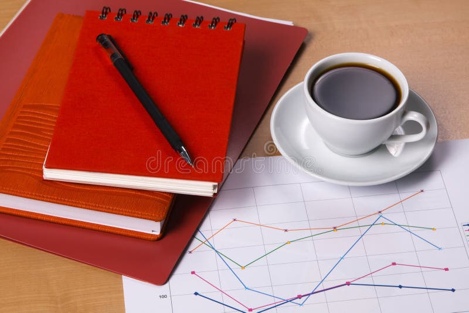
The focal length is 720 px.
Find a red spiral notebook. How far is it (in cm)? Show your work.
Pixel: (175, 90)
Endpoints: (55, 180), (242, 23)
Span in the image = √((242 - 55)² + (180 - 23)²) = 244 px
Physical span ≈ 21.4 cm
Distance = focal length · physical span / span in the image = 720 · 21.4 / 244 = 63.1 cm
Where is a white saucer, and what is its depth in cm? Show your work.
Pixel: (340, 166)
Endpoints: (272, 135), (428, 156)
Span in the image = √((428 - 272)² + (156 - 135)²) = 157 px
Physical span ≈ 14.0 cm
Distance = focal length · physical span / span in the image = 720 · 14.0 / 157 = 64.2 cm
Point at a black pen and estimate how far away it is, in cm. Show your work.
Pixel: (142, 94)
Endpoints: (101, 34), (192, 166)
Span in the image = √((192 - 101)² + (166 - 34)²) = 160 px
Physical span ≈ 14.0 cm
Distance = focal length · physical span / span in the image = 720 · 14.0 / 160 = 63.0 cm
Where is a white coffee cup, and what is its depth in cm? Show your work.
Pixel: (360, 129)
Endpoints: (303, 89), (422, 137)
Span in the image = √((422 - 303)² + (137 - 89)²) = 128 px
Physical span ≈ 11.0 cm
Distance = focal length · physical span / span in the image = 720 · 11.0 / 128 = 61.9 cm
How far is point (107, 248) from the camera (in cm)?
61.2
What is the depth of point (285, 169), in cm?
65.9
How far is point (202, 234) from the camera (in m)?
0.625
